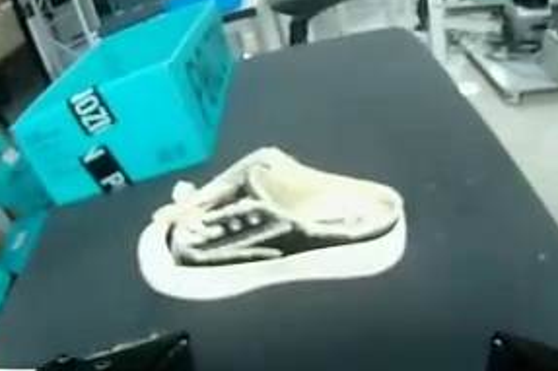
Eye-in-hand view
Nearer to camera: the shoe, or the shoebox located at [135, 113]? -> The shoe
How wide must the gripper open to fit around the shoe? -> 118 millimeters
